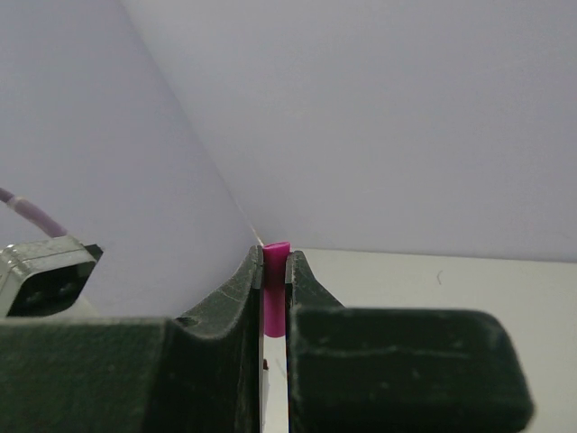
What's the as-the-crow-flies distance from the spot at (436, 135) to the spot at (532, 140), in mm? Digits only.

122

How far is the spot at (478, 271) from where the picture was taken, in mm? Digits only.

571

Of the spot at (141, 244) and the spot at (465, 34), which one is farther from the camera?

spot at (141, 244)

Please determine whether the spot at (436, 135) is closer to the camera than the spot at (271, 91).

yep

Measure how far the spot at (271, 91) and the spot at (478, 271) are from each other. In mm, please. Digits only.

478

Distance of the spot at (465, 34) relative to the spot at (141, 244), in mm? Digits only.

715

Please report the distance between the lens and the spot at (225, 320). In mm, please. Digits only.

75

